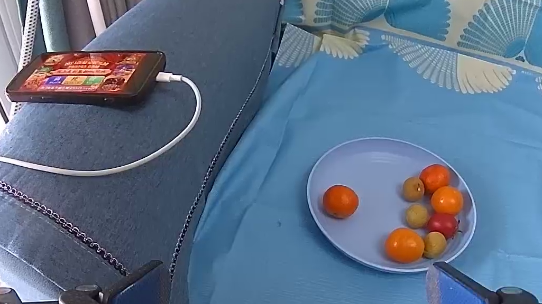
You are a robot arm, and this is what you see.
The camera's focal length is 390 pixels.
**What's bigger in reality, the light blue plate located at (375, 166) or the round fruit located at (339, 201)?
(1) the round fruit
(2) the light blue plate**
(2)

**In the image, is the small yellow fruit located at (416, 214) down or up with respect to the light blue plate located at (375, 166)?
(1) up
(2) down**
(2)

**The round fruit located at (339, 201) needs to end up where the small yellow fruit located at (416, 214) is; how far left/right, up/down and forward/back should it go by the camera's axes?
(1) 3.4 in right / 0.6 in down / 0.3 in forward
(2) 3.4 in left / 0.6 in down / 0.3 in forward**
(1)

